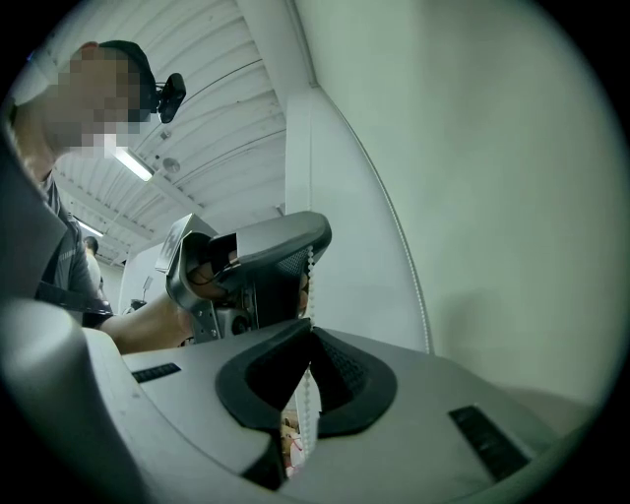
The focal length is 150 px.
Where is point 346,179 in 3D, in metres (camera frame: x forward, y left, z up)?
(0.315, -0.081, 0.161)

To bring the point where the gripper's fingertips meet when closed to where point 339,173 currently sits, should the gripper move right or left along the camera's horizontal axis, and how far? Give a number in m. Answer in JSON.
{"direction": "right", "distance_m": 0.074}

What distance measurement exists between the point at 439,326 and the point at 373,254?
0.525ft

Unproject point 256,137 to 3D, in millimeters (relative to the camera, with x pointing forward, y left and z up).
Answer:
(1199, 529, 1105)

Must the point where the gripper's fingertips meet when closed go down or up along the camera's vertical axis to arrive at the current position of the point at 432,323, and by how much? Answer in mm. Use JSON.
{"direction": "down", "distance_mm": 61}

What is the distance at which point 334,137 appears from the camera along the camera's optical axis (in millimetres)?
386

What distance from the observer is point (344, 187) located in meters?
0.308

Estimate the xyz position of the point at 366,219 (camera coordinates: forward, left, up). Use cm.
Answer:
(27.0, -10.7, 6.0)

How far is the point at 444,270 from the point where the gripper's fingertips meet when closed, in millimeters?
232

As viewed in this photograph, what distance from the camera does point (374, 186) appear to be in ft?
0.956

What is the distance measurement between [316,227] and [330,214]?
0.193 m

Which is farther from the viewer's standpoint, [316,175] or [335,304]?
[316,175]

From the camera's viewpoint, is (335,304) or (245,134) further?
(245,134)

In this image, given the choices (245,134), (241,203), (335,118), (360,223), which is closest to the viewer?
(360,223)

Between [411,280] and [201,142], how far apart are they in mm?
1911

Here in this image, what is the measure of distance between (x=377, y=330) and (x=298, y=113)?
802mm

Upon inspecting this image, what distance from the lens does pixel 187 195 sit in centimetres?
170.4

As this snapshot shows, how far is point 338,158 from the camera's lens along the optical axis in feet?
1.133

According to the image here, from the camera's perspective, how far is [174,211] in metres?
1.889

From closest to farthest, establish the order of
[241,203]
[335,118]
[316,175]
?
[316,175] < [335,118] < [241,203]

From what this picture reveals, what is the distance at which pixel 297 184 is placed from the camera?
340 millimetres

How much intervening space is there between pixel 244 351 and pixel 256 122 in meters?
1.640

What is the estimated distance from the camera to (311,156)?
1.220 feet

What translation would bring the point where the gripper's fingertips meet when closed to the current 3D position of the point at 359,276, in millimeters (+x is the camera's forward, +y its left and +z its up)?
(132, -89, 10)

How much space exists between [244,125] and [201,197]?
1282 mm

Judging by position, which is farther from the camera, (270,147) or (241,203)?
(241,203)

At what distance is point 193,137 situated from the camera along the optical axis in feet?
3.330
